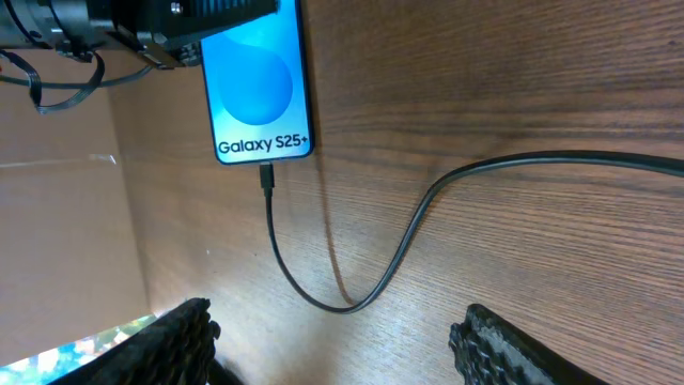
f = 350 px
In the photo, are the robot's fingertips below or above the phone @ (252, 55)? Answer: Below
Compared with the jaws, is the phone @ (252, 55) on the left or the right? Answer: left
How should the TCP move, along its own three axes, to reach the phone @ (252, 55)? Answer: 0.063 metres left; 0.057 metres up; 0.193 metres forward
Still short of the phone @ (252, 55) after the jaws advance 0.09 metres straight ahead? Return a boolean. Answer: True
